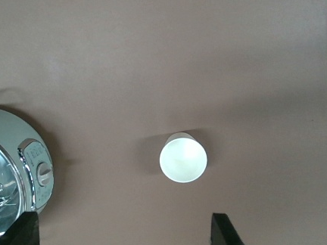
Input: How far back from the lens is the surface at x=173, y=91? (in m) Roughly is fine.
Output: 0.55 m
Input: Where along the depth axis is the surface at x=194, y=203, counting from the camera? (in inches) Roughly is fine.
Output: 23 in
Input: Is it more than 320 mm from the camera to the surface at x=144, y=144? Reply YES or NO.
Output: YES
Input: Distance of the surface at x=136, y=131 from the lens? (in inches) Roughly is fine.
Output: 22 in
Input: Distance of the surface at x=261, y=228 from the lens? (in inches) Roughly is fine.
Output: 24 in
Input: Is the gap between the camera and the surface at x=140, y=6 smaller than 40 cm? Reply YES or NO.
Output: NO
